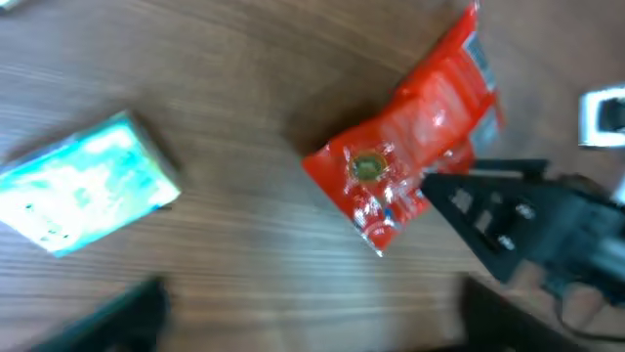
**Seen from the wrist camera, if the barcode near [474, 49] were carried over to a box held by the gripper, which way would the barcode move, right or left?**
left

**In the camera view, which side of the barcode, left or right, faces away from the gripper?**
right

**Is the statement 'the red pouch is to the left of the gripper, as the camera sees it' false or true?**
false

